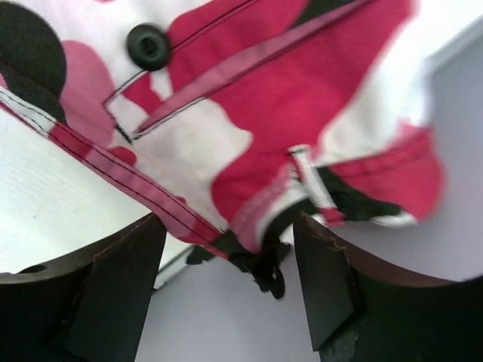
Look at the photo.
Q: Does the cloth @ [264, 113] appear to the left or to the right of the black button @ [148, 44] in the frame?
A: right
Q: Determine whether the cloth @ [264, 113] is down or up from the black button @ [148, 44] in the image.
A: down
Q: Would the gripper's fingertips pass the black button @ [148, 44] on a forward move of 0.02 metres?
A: no
